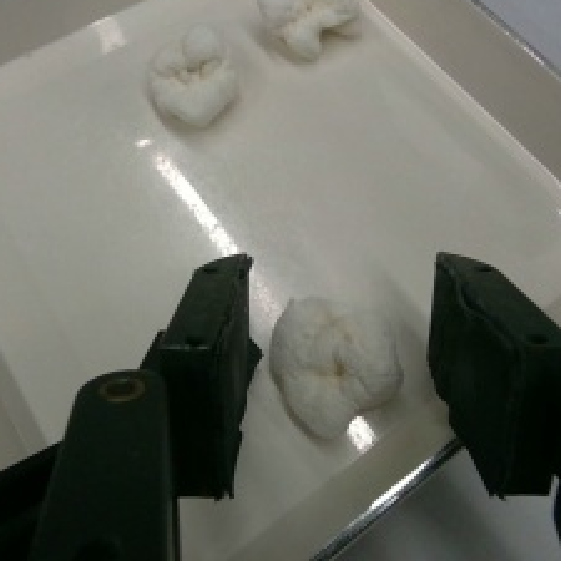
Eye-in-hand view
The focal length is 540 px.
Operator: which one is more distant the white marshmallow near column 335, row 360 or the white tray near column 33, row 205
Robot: The white tray
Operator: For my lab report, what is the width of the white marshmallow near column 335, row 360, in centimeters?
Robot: 2.4 cm
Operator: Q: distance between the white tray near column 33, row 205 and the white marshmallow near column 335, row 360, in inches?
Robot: 3.2 in
